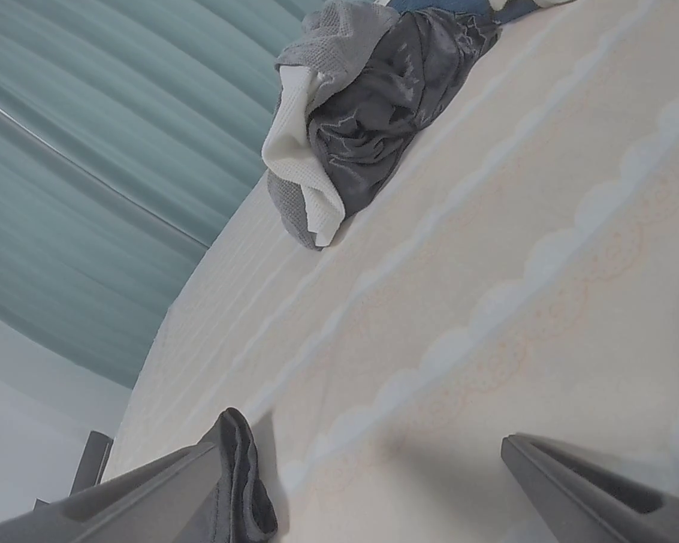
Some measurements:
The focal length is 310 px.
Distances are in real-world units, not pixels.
distance from the spot at (583, 316) to the spot at (87, 198)? Roughly is fine. Say it as you would aloud. two thousand twenty-four millimetres
In terms of distance from the camera, by what margin does the spot at (83, 380) exceed the spot at (599, 134)? Roughly is fine. Say it as you would aloud. one thousand eight hundred seventy-six millimetres
The spot at (148, 86) vs the spot at (94, 380): is the first one farther from the camera? (Y/N) N
In terms of distance from the camera, does the spot at (87, 198) exceed the spot at (583, 316)? (Y/N) Y
